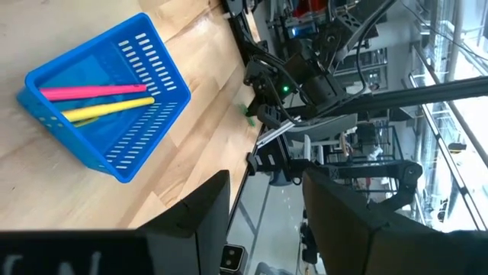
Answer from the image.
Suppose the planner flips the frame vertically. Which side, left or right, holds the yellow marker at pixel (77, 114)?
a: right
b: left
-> b
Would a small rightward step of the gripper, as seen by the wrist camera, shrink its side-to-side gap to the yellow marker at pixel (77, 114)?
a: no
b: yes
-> a
